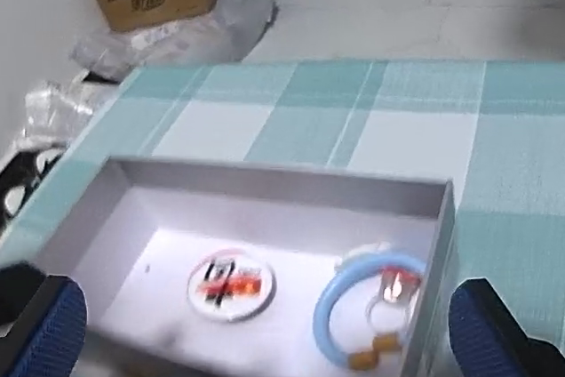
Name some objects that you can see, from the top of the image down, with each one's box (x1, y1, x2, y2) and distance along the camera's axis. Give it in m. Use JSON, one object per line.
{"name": "white plastic bag", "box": [12, 78, 115, 150], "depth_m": 1.107}
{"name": "round white badge", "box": [187, 249, 275, 323], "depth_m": 0.259}

